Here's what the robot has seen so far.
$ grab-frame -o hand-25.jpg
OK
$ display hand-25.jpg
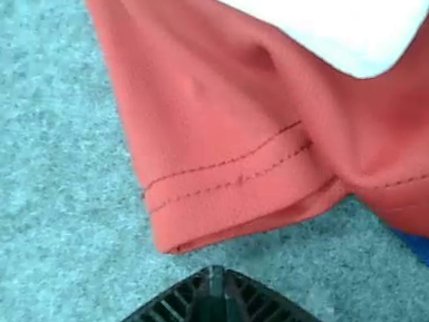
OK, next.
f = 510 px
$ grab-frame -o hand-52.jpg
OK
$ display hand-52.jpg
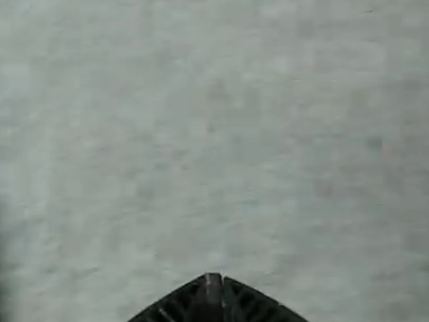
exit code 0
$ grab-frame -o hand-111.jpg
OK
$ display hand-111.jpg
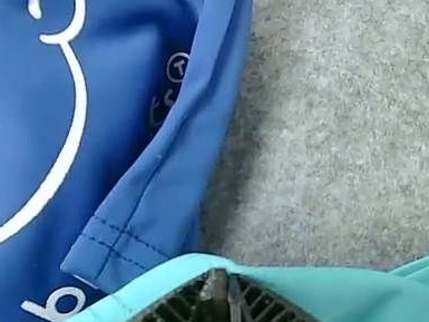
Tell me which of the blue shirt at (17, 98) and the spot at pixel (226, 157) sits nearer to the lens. blue shirt at (17, 98)
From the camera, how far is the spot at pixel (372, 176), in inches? 8.0
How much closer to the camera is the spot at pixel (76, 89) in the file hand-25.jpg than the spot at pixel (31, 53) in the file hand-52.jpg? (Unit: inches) 4.1
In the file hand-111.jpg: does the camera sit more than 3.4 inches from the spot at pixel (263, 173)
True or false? true
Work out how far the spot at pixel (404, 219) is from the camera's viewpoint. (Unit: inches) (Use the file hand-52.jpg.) 9.3
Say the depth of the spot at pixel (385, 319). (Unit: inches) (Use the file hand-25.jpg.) 5.2
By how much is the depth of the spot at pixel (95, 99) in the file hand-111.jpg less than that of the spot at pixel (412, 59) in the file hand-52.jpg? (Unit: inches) 3.5
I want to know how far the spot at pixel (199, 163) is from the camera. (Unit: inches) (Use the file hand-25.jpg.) 5.5
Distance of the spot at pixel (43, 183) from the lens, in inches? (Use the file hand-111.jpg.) 6.1
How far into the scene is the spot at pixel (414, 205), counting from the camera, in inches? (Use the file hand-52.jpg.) 9.3
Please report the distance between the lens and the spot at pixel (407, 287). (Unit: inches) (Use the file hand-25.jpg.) 5.2
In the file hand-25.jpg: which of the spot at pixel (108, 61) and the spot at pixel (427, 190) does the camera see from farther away spot at pixel (108, 61)
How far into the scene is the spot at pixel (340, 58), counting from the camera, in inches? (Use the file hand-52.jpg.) 9.9
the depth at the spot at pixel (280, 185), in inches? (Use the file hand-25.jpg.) 5.2
